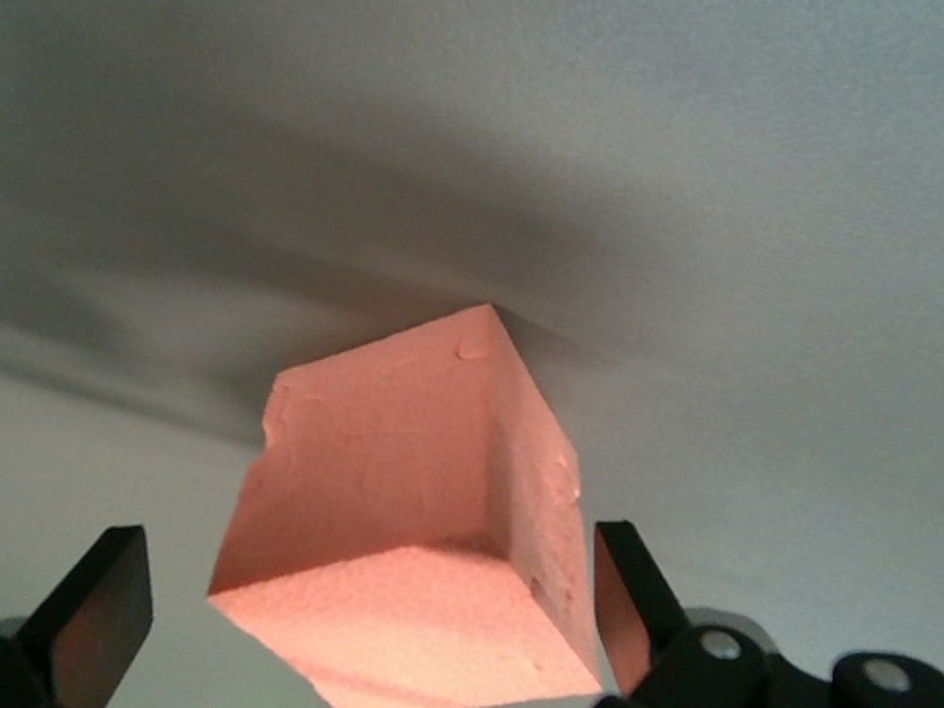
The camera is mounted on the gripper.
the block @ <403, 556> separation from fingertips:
3.7 centimetres.
